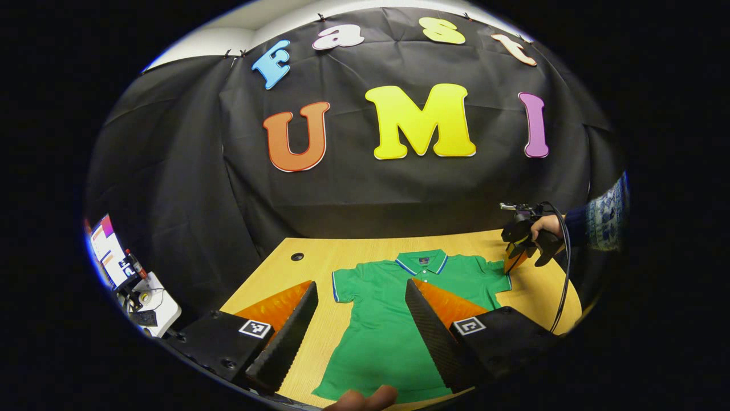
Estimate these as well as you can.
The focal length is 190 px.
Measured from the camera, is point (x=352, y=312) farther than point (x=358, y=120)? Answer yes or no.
no
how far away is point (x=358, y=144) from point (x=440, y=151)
~27.3 centimeters
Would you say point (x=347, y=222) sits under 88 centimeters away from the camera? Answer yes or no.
yes
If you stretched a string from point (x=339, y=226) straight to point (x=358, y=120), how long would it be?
~45.3 centimeters
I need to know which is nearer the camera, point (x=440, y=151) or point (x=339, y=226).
point (x=440, y=151)
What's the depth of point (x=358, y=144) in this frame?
~57.7 centimeters
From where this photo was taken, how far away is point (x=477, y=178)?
~52.4 centimeters
